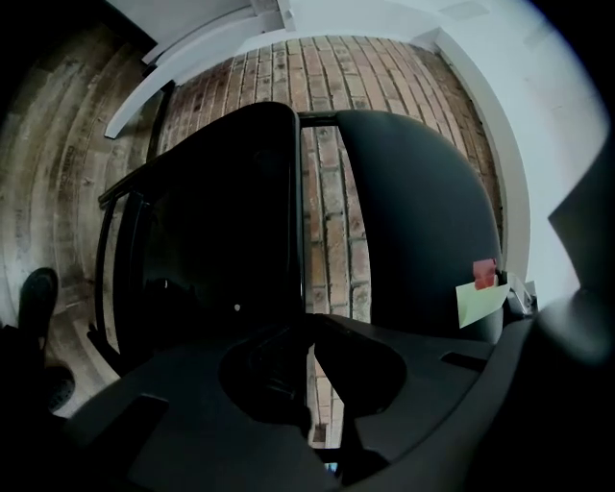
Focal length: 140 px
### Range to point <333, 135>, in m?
Approximately 0.32 metres.

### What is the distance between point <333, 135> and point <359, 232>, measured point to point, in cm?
I get 26 centimetres.

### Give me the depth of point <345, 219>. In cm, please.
Close to 34 centimetres.

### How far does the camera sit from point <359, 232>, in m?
Looks like 0.34 metres.

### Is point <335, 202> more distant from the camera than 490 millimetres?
Nope.

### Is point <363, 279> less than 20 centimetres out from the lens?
Nope.

